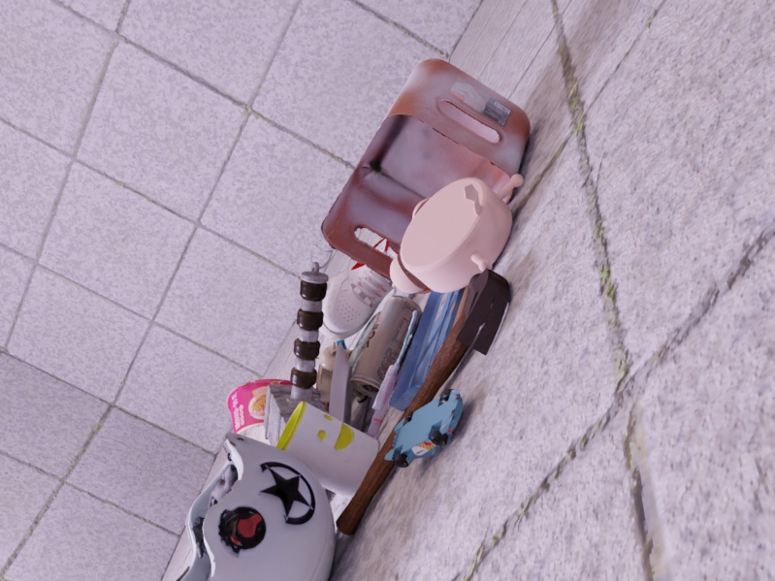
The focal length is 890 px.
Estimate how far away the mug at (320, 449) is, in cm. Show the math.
Edge pixels: (283, 428), (366, 472)
Physical size parallel to the image plane ~ 11.4 cm
Size in the image = sqrt((366 - 283)**2 + (472 - 428)**2) = 94 px
Distance = focal length * physical size / size in the image = 890 * 11.4 / 94 = 107.9 cm
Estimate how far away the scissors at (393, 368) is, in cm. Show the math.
Edge pixels: (413, 311), (369, 436)
Physical size parallel to the image plane ~ 16.0 cm
Size in the image = sqrt((413 - 369)**2 + (436 - 311)**2) = 133 px
Distance = focal length * physical size / size in the image = 890 * 16.0 / 133 = 107.1 cm
